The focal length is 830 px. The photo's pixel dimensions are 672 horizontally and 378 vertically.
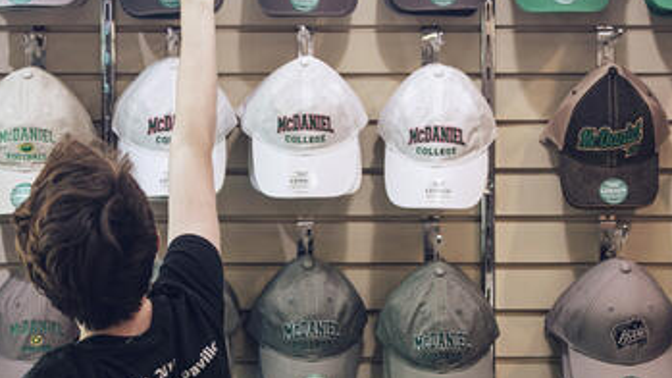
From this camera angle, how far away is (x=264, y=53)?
10.1 ft

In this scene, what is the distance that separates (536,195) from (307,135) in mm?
956

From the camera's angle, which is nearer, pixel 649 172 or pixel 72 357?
pixel 72 357

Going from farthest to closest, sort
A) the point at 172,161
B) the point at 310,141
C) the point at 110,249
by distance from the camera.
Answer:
the point at 310,141 > the point at 172,161 > the point at 110,249

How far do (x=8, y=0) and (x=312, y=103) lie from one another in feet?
3.53

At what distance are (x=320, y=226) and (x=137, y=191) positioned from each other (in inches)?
76.6

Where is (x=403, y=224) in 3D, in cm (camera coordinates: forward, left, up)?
(313, -25, -13)

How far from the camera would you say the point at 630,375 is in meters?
2.91

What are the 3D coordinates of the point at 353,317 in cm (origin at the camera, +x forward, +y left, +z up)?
(286, -6, -44)

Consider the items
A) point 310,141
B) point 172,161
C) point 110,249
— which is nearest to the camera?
point 110,249

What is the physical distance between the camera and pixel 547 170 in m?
3.16

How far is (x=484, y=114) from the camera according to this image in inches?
113

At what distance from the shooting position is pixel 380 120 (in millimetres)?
2940

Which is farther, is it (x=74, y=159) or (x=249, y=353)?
(x=249, y=353)

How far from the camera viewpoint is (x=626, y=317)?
291 cm

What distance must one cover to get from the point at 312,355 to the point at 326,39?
1.15m

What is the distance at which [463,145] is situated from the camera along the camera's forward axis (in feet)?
9.28

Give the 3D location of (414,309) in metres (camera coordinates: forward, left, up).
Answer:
(2.82, -0.26, -0.40)

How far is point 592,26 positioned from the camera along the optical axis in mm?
3145

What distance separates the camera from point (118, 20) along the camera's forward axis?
3.01m

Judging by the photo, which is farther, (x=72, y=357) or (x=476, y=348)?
(x=476, y=348)

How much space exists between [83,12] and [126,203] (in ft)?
6.85

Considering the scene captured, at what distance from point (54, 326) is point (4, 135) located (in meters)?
0.66
